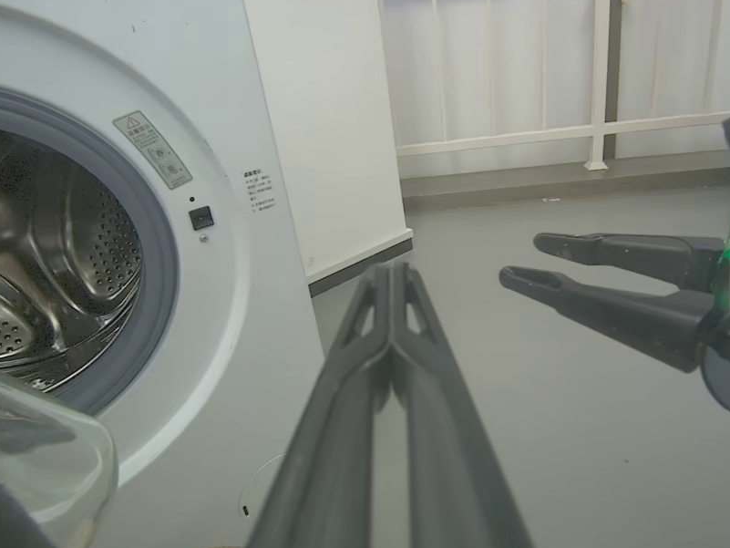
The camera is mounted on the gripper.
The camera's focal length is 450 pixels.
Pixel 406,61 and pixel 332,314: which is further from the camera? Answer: Pixel 406,61
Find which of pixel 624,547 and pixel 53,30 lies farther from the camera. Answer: Pixel 624,547
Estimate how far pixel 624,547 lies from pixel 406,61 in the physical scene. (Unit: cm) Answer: About 176.8 cm
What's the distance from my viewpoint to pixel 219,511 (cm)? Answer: About 59.5 cm
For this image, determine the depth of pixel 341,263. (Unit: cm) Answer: About 133.0 cm
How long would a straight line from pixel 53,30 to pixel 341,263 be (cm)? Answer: About 99.3 cm
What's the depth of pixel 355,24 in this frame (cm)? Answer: About 114.5 cm
